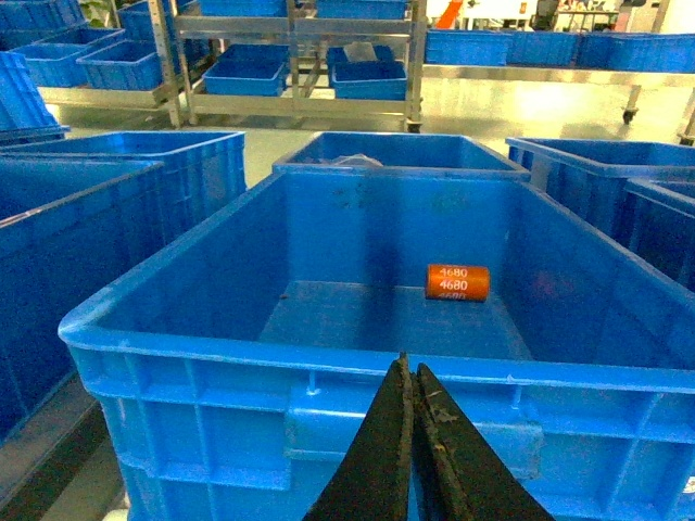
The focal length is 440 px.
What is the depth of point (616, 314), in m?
0.307
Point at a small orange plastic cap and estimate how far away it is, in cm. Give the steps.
Pixel: (450, 282)
Opposite edges: (427, 281), (489, 284)
Apparent span = sqrt((489 - 427)^2 + (284 - 281)^2) = 62 px
Physical span ≈ 7.8 cm
Distance = focal length * physical span / apparent span = 440 * 7.8 / 62 = 55.4 cm
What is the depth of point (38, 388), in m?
0.374
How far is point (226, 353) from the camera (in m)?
0.175
